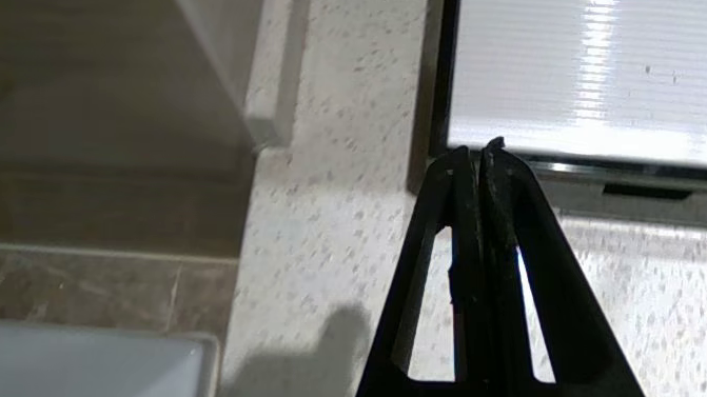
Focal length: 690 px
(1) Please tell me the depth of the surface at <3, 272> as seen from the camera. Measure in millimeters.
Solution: 678 millimeters
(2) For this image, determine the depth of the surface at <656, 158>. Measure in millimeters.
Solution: 314 millimeters
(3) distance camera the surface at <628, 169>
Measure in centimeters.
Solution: 31.4 centimeters
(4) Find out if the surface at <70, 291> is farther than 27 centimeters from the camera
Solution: Yes
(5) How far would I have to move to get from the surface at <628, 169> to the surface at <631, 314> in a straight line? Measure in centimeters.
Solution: 8.7 centimeters
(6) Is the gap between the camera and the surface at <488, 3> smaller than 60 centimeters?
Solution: Yes
